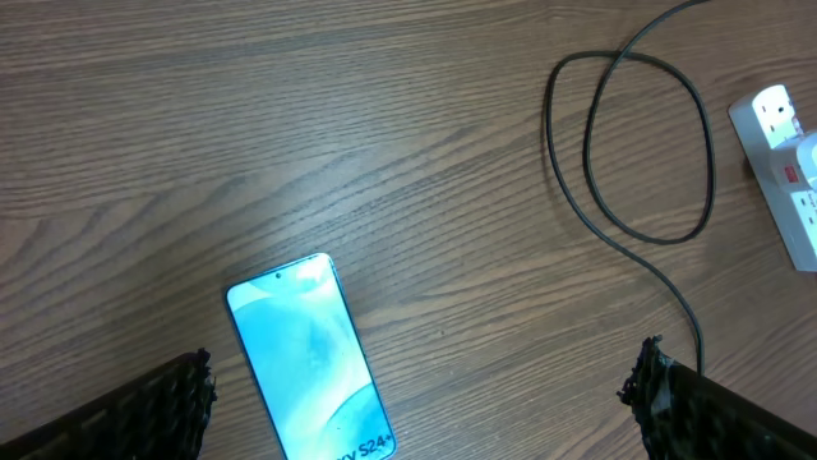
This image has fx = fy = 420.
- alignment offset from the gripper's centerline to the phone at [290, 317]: left 8 centimeters and down 11 centimeters
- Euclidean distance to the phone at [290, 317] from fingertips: 21 centimeters
